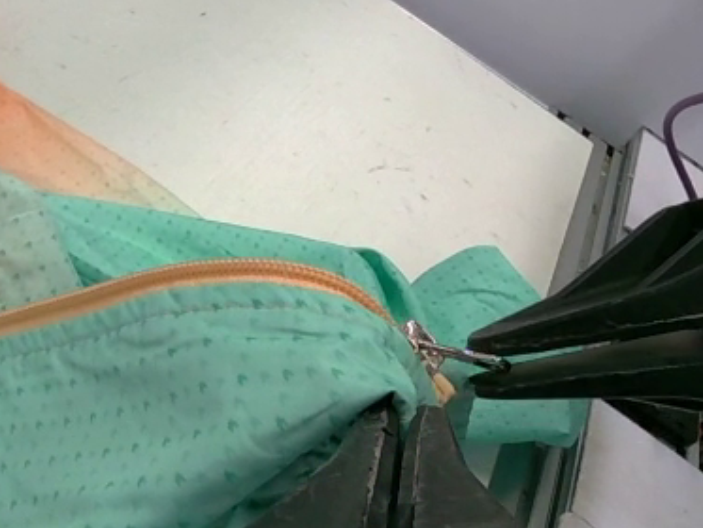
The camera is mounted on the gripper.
- Determine how far the end effector tips are from the fabric @ column 87, row 361. Report lengths in cm.
- 9.0 cm
